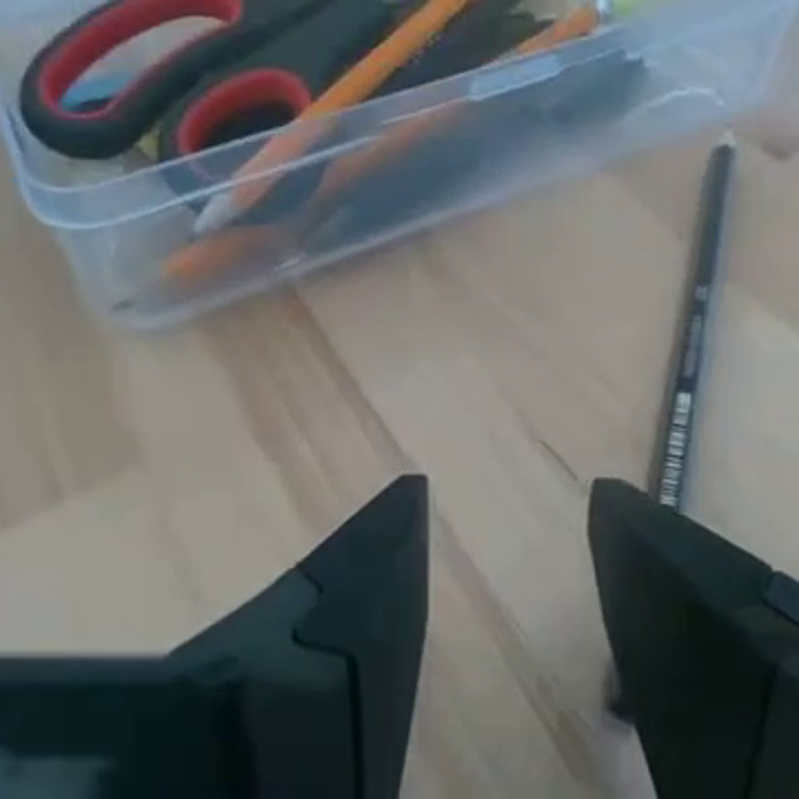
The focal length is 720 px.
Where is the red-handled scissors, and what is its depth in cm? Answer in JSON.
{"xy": [234, 85], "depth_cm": 18.5}
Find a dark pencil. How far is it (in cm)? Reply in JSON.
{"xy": [678, 413], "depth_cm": 14.9}
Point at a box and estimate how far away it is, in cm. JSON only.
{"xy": [520, 123], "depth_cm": 19.4}
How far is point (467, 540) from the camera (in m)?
0.13
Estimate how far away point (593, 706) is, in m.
0.12
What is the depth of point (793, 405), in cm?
15.1
